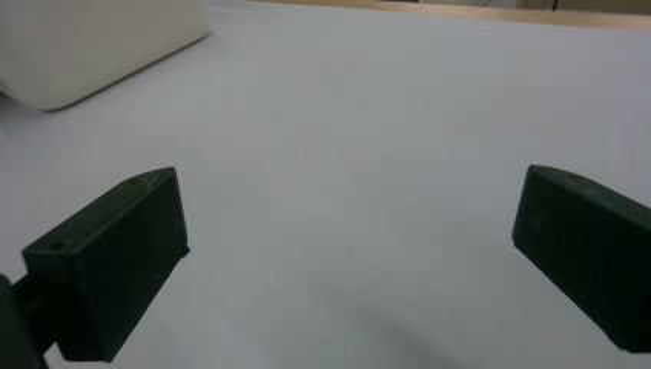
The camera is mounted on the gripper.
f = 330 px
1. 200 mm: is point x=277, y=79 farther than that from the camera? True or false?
True
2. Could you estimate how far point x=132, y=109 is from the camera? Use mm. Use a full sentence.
Point x=132, y=109 is at a depth of 331 mm.
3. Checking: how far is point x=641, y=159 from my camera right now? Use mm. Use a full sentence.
Point x=641, y=159 sits 189 mm from the camera.
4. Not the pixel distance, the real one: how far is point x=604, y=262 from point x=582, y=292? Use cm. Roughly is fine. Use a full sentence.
The straight-line distance between point x=604, y=262 and point x=582, y=292 is 1 cm.
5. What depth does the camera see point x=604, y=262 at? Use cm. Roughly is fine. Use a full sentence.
The camera sees point x=604, y=262 at a depth of 7 cm.
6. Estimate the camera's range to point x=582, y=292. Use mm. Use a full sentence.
Seen from the camera, point x=582, y=292 lies at a depth of 72 mm.
